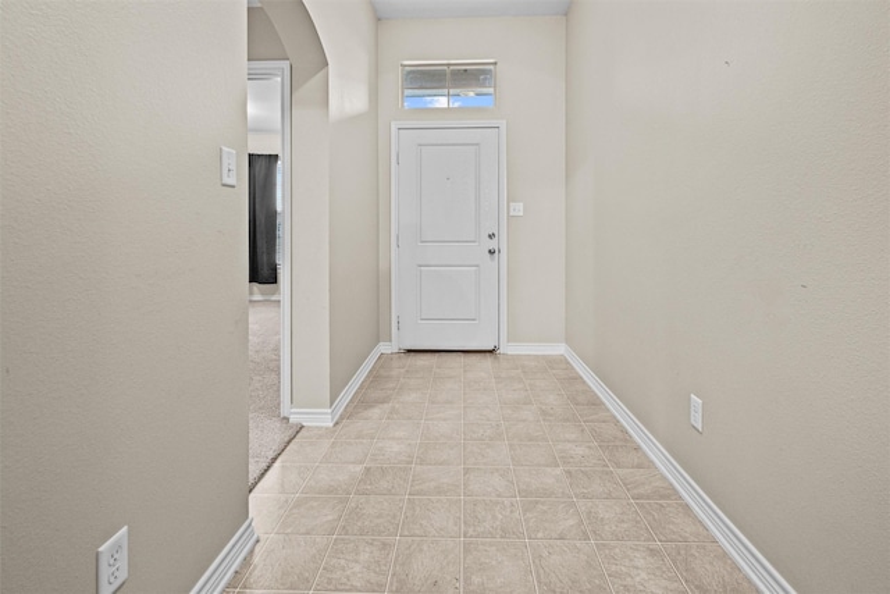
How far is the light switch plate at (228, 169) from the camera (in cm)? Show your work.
Edge pixels: (228, 147), (227, 186)
Physical span ≈ 11.0 cm
Span in pixels = √((228 - 227)² + (186 - 147)²) = 39 px
Focal length ≈ 490 px
Depth = focal length · physical span / span in pixels = 490 · 11.0 / 39 = 138.2 cm
